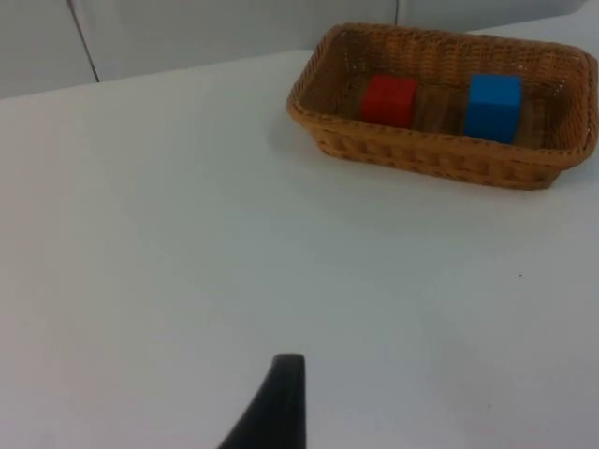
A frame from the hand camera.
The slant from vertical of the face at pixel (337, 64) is 17 deg.
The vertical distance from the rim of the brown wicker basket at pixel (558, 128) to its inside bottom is 55 mm.
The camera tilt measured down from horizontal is 47 deg.
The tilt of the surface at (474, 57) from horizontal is 72 deg.
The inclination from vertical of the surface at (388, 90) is 88 deg.
